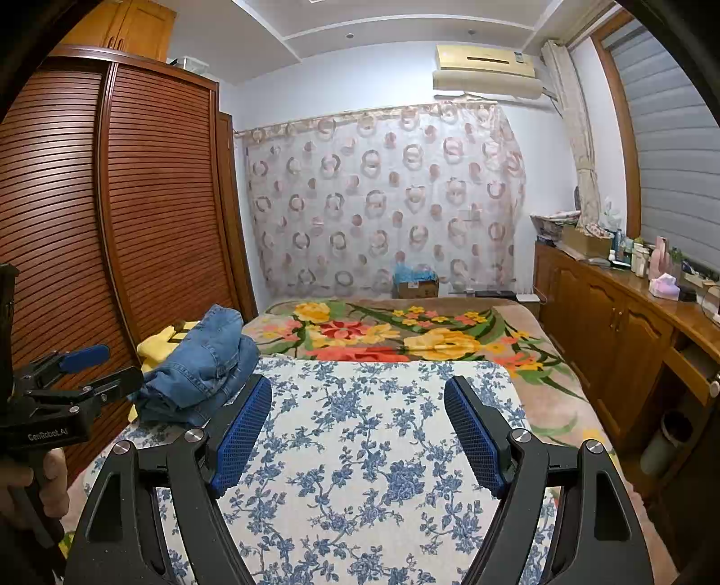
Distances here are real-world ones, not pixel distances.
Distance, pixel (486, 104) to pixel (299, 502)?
It comes to 2.412m.
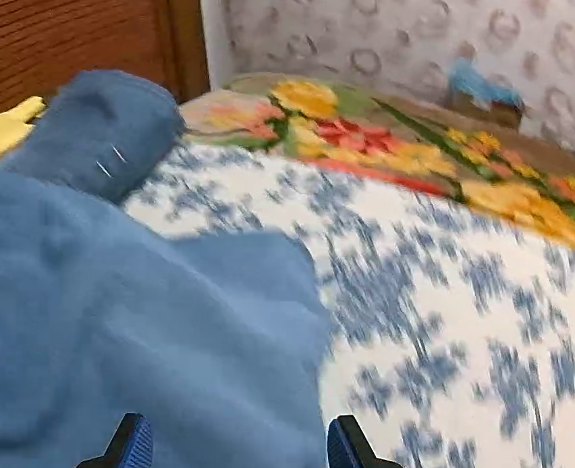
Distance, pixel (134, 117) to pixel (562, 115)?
It comes to 1.910m.
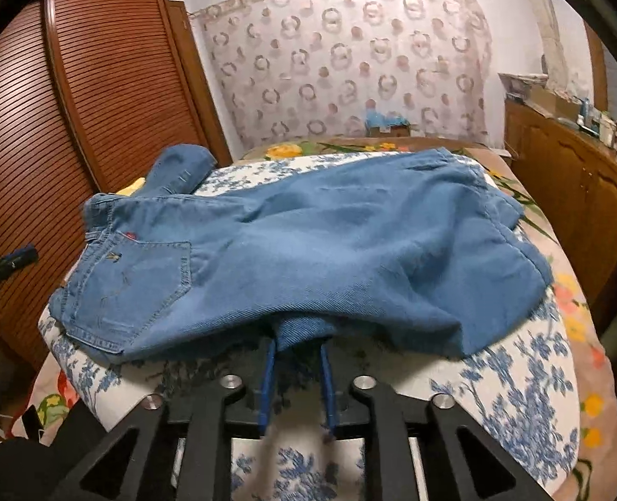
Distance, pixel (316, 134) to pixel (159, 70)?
It comes to 1.372m.
